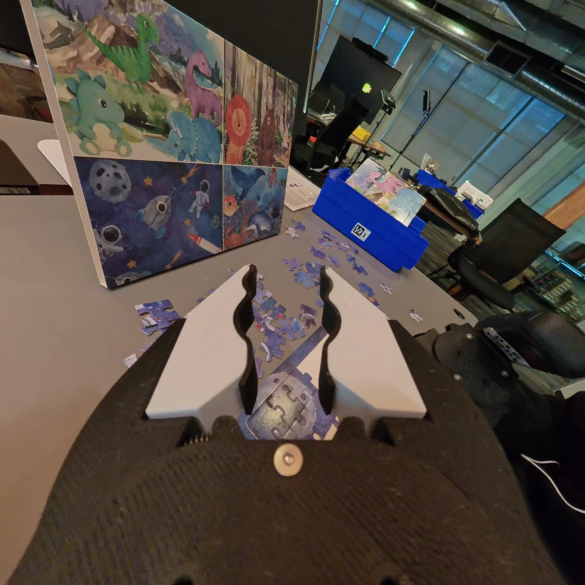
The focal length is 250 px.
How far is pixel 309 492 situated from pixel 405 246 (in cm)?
60.4

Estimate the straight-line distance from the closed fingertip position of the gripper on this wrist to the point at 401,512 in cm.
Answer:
12.3

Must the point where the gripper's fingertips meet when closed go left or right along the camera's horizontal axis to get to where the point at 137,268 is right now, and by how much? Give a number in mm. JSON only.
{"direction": "left", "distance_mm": 153}

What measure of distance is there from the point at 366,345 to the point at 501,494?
4.4 cm

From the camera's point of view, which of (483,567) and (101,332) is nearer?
(483,567)

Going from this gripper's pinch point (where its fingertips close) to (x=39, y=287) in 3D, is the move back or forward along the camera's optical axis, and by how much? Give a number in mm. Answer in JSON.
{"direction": "forward", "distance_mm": 50}

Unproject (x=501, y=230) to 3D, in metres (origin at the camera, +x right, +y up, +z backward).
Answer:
(1.711, 0.508, -2.011)

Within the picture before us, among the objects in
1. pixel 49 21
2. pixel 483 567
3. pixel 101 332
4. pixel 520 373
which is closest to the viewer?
pixel 483 567

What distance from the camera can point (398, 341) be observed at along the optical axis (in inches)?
3.29

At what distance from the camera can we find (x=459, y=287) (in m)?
2.207

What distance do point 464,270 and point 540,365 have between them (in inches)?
83.42

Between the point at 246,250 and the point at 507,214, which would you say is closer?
the point at 246,250

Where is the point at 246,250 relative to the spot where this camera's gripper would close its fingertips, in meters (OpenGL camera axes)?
(-0.071, 0.050, -0.225)

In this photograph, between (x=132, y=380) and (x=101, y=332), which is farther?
(x=101, y=332)

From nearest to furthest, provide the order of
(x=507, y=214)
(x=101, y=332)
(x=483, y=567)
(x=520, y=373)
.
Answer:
1. (x=483, y=567)
2. (x=101, y=332)
3. (x=507, y=214)
4. (x=520, y=373)

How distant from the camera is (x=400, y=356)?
0.078 m

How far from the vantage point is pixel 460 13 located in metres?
4.034

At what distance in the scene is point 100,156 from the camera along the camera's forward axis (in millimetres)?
187

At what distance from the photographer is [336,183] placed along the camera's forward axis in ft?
1.864

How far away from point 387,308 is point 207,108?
0.405 metres

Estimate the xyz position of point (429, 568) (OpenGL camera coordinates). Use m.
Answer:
(0.021, -0.043, -0.038)

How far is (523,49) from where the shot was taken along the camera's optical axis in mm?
3807

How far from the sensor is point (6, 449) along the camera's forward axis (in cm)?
13.8

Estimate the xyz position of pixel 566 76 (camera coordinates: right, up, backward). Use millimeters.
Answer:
(4151, 3278, -3717)

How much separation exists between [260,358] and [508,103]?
23.527ft

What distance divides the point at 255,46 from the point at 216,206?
204 millimetres

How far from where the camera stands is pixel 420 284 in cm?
64.0
